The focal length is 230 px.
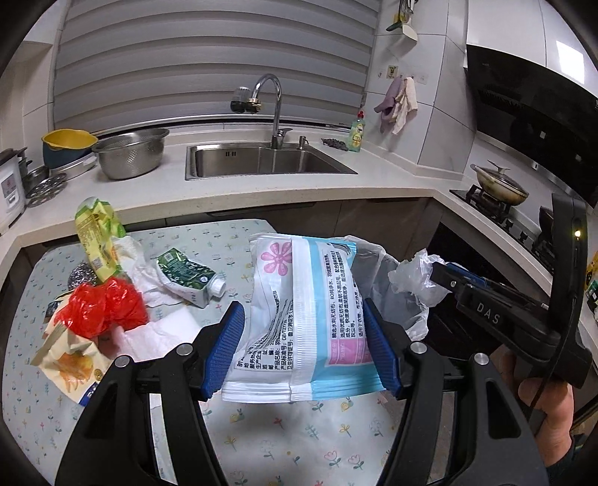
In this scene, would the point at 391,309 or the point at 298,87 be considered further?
the point at 298,87

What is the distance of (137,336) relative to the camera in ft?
0.757

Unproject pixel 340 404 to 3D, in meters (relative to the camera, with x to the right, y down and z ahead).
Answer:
(0.051, 0.204, 0.236)

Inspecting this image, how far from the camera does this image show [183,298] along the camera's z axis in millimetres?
331

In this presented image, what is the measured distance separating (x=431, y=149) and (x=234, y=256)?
3.368 feet

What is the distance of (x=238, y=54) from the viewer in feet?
2.419

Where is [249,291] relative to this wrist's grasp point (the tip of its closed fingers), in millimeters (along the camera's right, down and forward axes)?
(-85, 46, 243)

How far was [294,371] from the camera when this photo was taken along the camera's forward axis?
0.287ft

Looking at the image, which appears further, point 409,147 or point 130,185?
point 409,147

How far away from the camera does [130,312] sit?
0.244 m

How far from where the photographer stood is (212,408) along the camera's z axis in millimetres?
208

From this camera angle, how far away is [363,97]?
1.125 m

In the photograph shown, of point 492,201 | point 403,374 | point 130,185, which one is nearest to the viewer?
point 403,374

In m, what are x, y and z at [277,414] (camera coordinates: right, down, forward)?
(-0.026, 0.204, 0.217)

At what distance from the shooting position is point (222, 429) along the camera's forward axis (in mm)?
189

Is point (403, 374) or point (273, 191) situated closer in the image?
point (403, 374)

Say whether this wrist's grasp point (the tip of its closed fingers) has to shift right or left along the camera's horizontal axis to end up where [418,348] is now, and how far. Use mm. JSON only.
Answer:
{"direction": "right", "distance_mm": 43}

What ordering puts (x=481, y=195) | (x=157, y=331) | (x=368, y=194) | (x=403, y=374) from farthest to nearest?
(x=481, y=195) > (x=368, y=194) > (x=157, y=331) > (x=403, y=374)

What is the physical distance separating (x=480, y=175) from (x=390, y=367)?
3.787 feet

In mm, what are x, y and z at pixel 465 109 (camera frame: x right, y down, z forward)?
(909, -731, 858)

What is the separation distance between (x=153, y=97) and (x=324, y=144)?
0.878 m

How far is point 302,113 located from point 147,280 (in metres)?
1.087

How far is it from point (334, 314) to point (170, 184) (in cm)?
57.6

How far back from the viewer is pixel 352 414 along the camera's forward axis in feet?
0.733

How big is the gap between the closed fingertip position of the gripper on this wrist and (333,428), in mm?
207

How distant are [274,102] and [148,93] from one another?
0.611 m

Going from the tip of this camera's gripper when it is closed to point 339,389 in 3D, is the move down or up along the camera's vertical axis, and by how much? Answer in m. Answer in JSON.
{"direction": "down", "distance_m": 0.034}
